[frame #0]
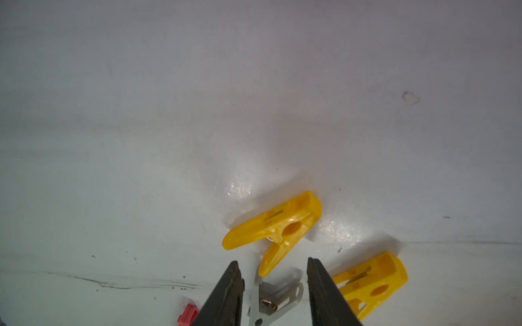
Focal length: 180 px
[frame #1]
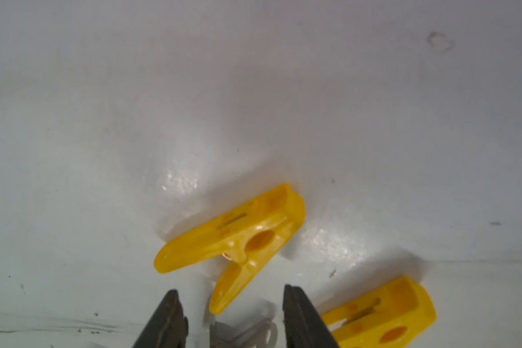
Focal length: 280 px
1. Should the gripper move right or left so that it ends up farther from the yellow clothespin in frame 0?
left
